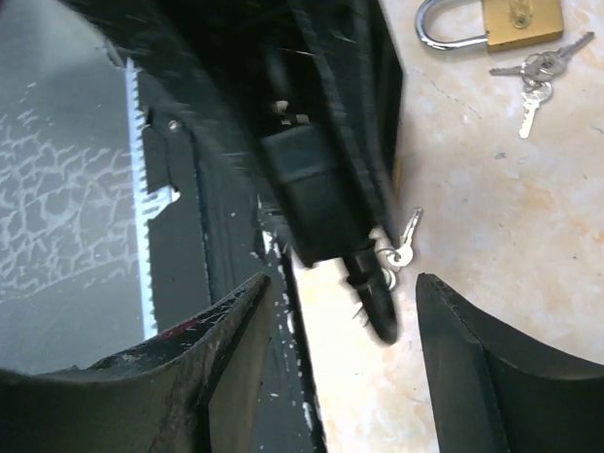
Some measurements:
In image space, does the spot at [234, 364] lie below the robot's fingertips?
Yes.
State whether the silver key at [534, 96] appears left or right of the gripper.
The answer is right.
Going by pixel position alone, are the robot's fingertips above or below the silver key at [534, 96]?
The robot's fingertips appear below the silver key at [534, 96] in the image.
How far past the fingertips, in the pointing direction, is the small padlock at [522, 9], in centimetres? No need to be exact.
Approximately 22 cm.
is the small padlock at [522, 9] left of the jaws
no
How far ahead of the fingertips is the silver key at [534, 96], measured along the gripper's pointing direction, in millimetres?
172 mm forward.
